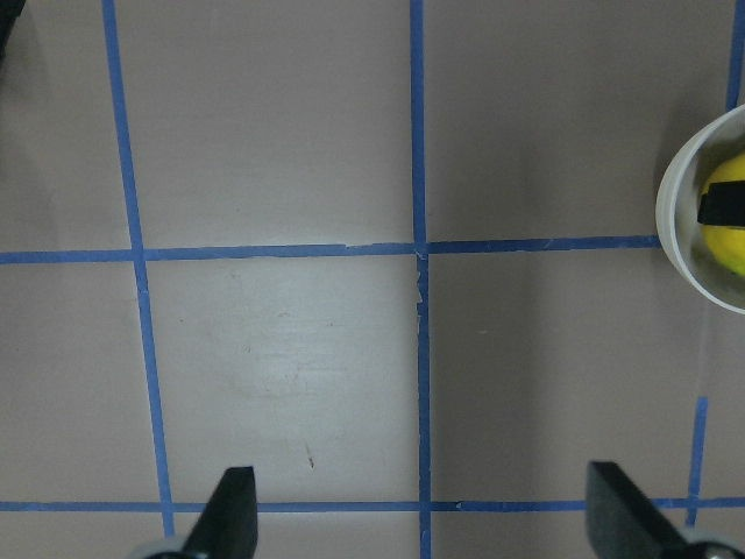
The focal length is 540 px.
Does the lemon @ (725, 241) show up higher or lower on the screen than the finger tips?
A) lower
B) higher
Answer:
B
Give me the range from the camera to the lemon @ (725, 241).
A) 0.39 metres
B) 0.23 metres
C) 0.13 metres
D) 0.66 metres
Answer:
A
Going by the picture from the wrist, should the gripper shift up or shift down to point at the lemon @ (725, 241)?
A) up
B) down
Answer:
A
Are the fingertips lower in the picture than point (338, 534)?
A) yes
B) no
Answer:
B
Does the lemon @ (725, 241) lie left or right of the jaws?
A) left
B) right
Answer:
B
